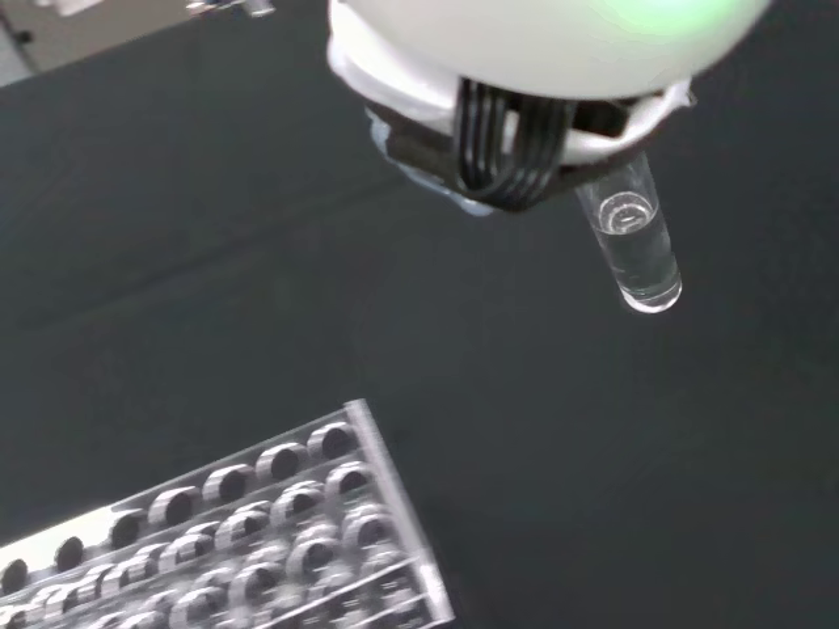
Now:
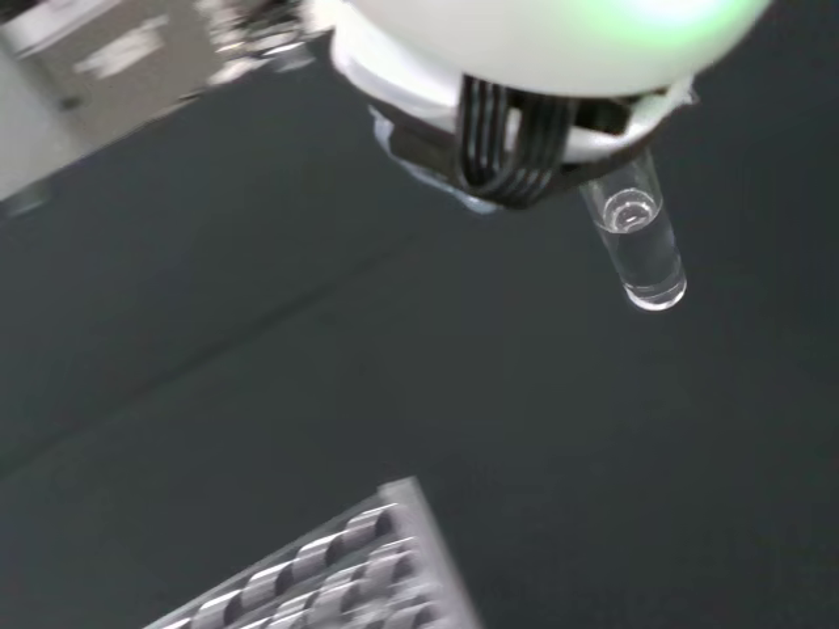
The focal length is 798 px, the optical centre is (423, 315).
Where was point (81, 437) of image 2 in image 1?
[30, 341]
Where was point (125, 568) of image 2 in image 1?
[68, 470]
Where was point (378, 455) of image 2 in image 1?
[338, 381]
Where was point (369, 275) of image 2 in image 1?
[341, 212]
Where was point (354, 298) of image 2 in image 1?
[325, 231]
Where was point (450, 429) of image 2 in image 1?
[413, 362]
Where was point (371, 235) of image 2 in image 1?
[346, 173]
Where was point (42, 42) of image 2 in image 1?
out of view
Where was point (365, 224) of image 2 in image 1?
[341, 163]
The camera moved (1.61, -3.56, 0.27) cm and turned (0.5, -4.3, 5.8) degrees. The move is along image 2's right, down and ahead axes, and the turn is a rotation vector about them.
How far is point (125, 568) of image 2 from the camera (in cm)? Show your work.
Same point in image 1: (68, 470)
Lens distortion: small
Corrected for the turn = (68, 470) rotated by (-0.5, 4.3, -5.8) degrees = (154, 504)
Shift in y = 504 − 568 = -64 px
Pixels from centre = 504 − 315 = 189 px
Depth = (focal length × move down − pixels from centre × move ahead) ÷ shift = (798 × (-3.56) − 189 × 0.27) ÷ (-64) = (-2840.88 − 51.03) ÷ (-64) = -2891.91 ÷ (-64) = 45.2 cm
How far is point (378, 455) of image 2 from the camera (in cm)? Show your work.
Same point in image 1: (338, 381)
Lens distortion: small
Corrected for the turn = (338, 381) rotated by (-0.5, 4.3, -5.8) degrees = (405, 393)
Shift in y = 393 − 455 = -62 px
Pixels from centre = 393 − 315 = 78 px
Depth = (focal length × move down − pixels from centre × move ahead) ÷ shift = (798 × (-3.56) − 78 × 0.27) ÷ (-62) = (-2840.88 − 21.06) ÷ (-62) = -2861.94 ÷ (-62) = 46.2 cm
